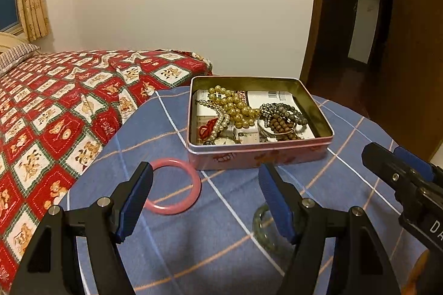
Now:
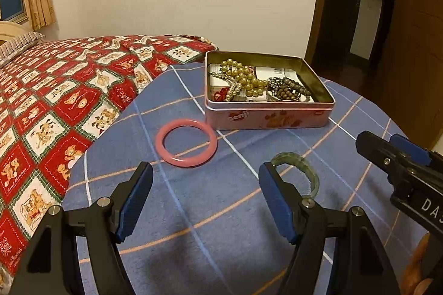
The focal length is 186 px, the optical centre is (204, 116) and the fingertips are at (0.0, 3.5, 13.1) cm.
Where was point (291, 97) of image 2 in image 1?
[285, 129]
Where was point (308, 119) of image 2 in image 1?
[303, 155]
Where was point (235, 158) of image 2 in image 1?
[219, 205]
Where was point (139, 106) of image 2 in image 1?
[120, 142]
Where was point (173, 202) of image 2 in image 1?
[154, 251]
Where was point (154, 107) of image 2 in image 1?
[135, 143]
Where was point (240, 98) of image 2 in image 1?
[227, 132]
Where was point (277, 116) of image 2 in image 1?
[267, 156]
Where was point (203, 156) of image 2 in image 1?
[186, 201]
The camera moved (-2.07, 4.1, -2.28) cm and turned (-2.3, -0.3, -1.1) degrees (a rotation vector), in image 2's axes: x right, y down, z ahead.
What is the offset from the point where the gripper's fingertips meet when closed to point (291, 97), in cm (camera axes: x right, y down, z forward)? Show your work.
In image 1: (285, 129)
Lens distortion: too large to triangulate
Depth ≈ 27.7 cm
Right of the camera ≈ 14.0 cm
Down from the camera ≈ -3.0 cm
Offset = (right, down, depth) − fingertips = (14.0, -3.0, 27.7) − (0.0, 3.5, 13.1) = (14.0, -6.5, 14.6) cm
Between the fingers? no
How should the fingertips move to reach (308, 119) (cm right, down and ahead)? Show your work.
In image 1: (303, 155)
Lens distortion: too large to triangulate
Depth ≈ 24.3 cm
Right of the camera ≈ 15.2 cm
Down from the camera ≈ 0.5 cm
Offset = (right, down, depth) − fingertips = (15.2, 0.5, 24.3) − (0.0, 3.5, 13.1) = (15.2, -3.0, 11.2) cm
Between the fingers? no
